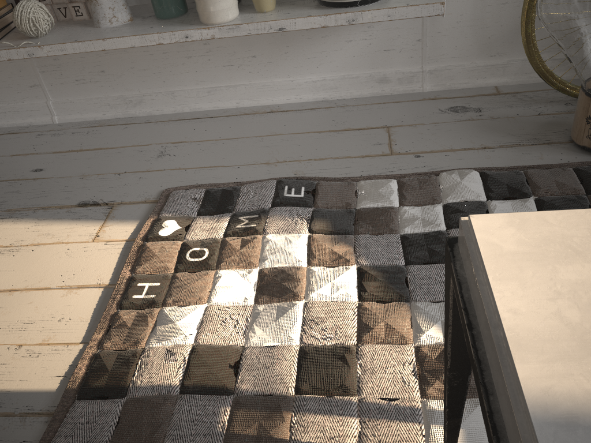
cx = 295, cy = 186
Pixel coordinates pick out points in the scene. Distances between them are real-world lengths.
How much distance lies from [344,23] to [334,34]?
0.33 metres

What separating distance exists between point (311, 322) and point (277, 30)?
789 millimetres

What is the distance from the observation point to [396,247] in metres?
1.15

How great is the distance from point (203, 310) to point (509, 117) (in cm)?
108

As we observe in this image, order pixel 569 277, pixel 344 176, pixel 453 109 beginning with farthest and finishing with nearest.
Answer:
pixel 453 109
pixel 344 176
pixel 569 277

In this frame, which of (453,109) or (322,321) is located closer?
(322,321)

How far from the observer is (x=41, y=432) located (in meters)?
0.92

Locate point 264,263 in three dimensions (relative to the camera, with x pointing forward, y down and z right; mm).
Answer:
(1158, 175, -71)

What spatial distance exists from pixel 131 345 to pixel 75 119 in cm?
118

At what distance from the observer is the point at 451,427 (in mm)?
684

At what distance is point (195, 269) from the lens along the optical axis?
46.3 inches

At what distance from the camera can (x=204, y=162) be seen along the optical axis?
1582 millimetres

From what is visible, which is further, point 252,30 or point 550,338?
point 252,30

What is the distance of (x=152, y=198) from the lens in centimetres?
146

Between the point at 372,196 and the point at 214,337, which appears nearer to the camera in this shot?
the point at 214,337

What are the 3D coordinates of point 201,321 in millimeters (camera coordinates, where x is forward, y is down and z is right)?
(1051, 277, -193)

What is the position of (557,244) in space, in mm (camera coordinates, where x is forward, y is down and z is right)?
(434, 49, 223)

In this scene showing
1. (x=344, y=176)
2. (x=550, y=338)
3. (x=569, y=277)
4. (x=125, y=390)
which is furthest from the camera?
(x=344, y=176)

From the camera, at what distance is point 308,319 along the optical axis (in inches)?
40.0

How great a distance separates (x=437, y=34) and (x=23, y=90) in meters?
1.50

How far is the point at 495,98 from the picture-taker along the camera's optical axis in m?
1.66

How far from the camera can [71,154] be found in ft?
5.69

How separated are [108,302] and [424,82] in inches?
47.9
